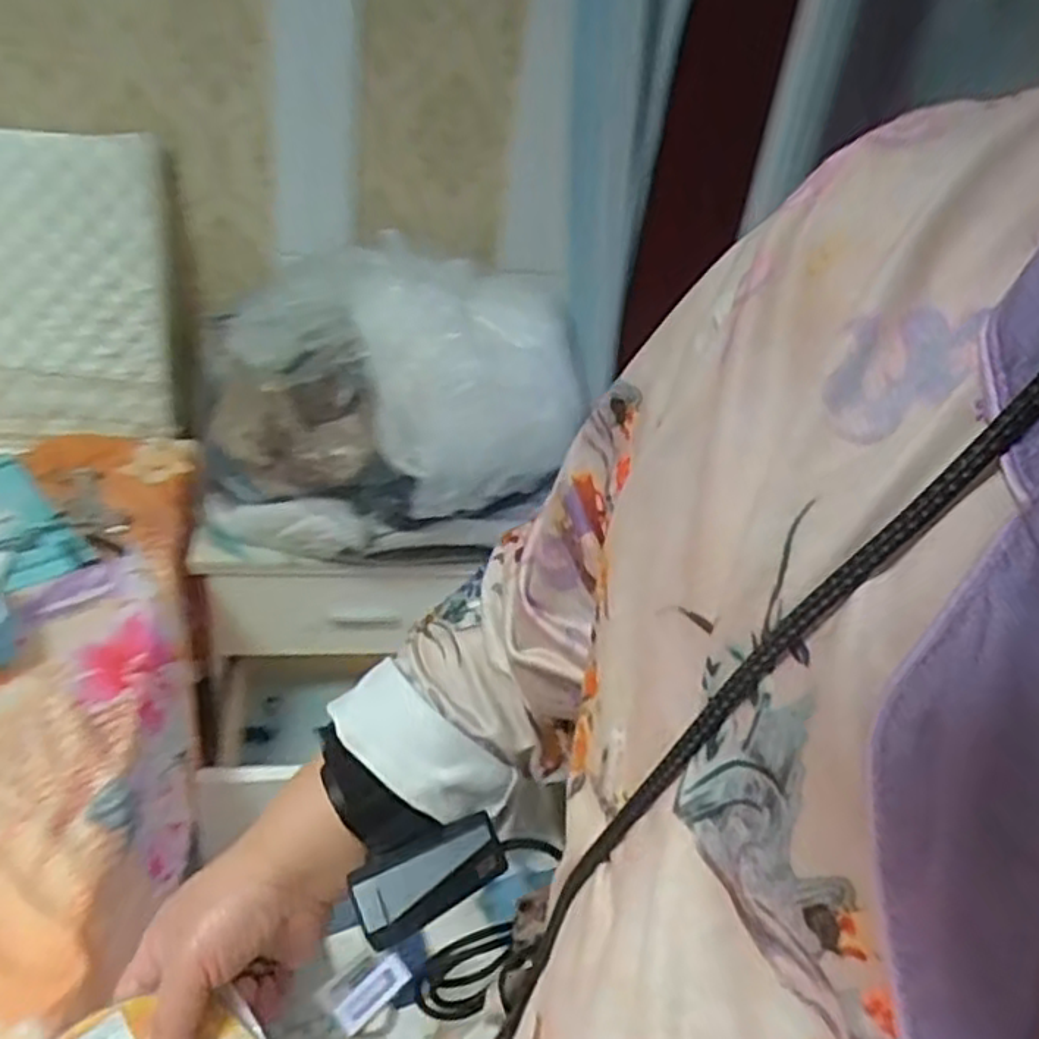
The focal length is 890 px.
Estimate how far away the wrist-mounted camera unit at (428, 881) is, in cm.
39.9
